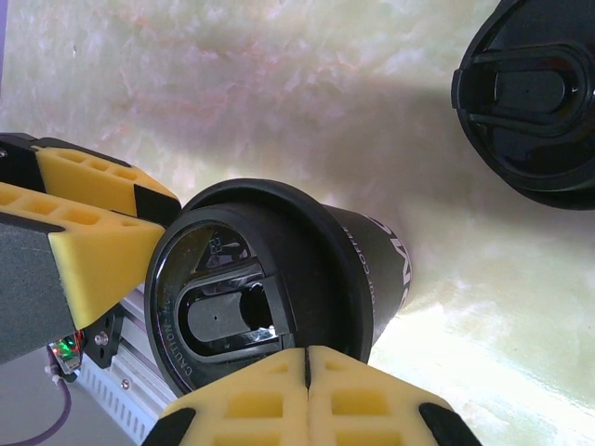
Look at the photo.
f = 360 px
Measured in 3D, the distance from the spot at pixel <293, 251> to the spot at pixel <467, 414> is 154 millimeters.
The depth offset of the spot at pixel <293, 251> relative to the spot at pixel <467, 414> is -84 millimeters.
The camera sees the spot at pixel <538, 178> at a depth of 130 millimeters.
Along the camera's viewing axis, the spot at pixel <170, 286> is 126 millimeters out.
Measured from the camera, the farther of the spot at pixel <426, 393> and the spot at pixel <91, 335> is the spot at pixel <91, 335>.
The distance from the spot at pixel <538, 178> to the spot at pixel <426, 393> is 102 millimeters.
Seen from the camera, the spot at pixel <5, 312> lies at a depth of 109 millimeters.
